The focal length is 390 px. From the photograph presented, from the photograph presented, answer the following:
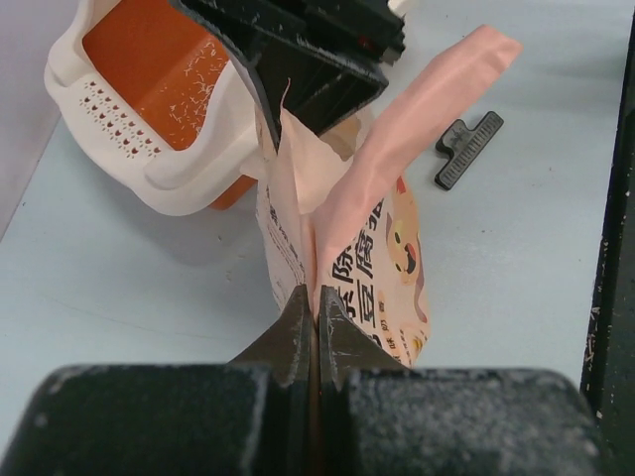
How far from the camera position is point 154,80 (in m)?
0.521

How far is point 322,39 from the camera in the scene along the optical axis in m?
0.165

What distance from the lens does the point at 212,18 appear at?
14.4 cm

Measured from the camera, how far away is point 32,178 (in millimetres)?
543

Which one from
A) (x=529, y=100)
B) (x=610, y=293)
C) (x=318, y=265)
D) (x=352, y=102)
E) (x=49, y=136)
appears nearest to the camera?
(x=318, y=265)

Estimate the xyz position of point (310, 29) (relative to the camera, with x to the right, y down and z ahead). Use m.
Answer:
(-0.005, -0.088, 0.160)

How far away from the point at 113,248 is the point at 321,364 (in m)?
0.479

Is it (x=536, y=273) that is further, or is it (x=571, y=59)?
(x=571, y=59)

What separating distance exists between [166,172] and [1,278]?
34.2 cm

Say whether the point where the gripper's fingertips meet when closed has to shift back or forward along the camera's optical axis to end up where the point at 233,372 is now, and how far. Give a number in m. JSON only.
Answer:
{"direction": "back", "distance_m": 0.115}

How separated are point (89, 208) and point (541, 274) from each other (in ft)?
1.782

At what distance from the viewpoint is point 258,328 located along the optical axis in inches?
16.52

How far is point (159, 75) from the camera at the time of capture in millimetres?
521

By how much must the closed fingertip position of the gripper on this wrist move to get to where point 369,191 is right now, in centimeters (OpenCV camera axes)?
(2.1, -3.7, 0.4)

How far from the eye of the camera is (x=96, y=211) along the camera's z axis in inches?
19.83

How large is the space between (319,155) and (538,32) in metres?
0.421

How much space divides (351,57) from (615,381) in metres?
0.365

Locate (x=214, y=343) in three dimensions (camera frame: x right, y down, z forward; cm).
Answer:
(-11.7, 11.3, 42.5)

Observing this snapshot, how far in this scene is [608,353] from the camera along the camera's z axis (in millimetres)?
349

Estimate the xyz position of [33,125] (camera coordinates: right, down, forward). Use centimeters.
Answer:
(-40.8, -16.4, 54.4)

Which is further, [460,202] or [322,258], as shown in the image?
[460,202]

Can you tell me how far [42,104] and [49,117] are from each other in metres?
0.018

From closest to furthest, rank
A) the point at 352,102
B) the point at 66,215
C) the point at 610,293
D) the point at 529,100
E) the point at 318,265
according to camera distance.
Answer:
1. the point at 318,265
2. the point at 352,102
3. the point at 610,293
4. the point at 529,100
5. the point at 66,215

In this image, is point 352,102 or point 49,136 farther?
point 49,136

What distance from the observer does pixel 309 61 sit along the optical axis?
179mm

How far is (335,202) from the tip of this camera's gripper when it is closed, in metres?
0.033

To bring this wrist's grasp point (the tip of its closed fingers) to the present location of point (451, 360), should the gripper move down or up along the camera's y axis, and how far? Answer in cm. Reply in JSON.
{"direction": "down", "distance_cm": 9.8}
